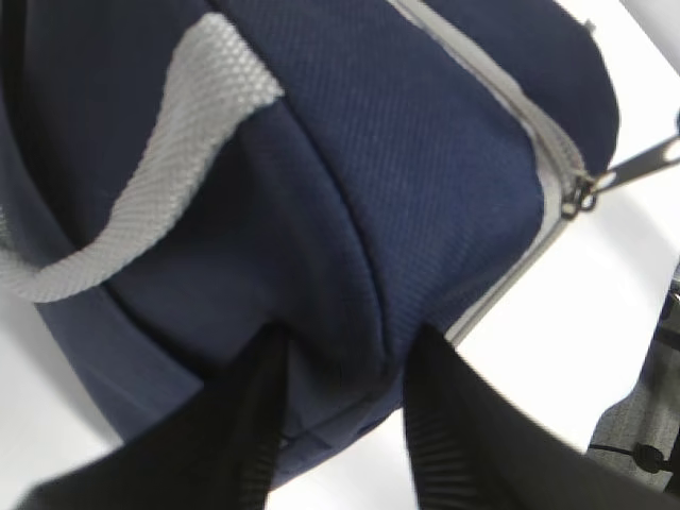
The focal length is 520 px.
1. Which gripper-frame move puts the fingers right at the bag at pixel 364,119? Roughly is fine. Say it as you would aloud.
right zero centimetres; up six centimetres; back zero centimetres
